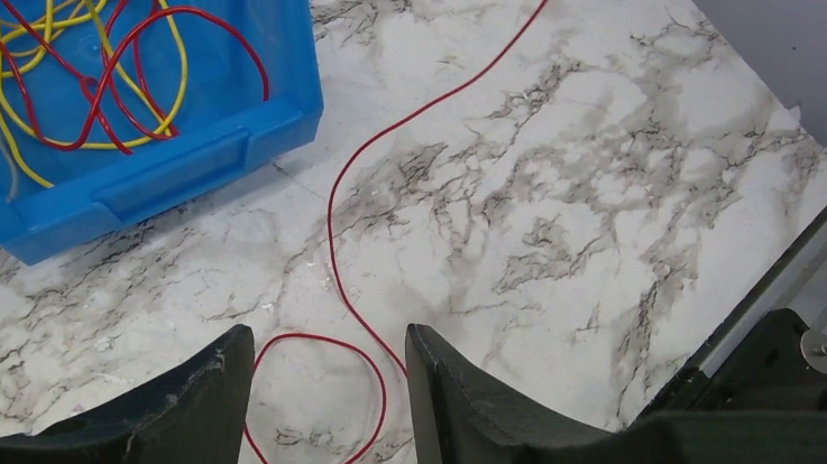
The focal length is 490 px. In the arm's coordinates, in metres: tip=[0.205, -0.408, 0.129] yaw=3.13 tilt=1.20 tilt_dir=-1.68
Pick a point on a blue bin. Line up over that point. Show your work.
Blue bin: at (118, 187)
Where the gripper would land: (288, 377)
Error right in the image: about -0.082 m
Error up in the image: about 0.072 m
Image right, in the arm's axes = (cos(yaw), sin(yaw)) = (cos(3.13), sin(3.13)) = (-1.000, 0.012)
Image up, in the arm's axes = (-sin(yaw), cos(yaw)) = (-0.012, -1.000)
Move = error right * image right + error up * image up = -0.082 * (-1.000, 0.012) + 0.072 * (-0.012, -1.000) = (0.081, -0.073) m
Target = tip + move = (0.205, -0.408) + (0.081, -0.073) = (0.286, -0.481) m
Distance to move = sqrt(0.081^2 + (-0.073)^2) = 0.109 m
Lined up already (within 0.02 m)? 0.109 >= 0.02, so no
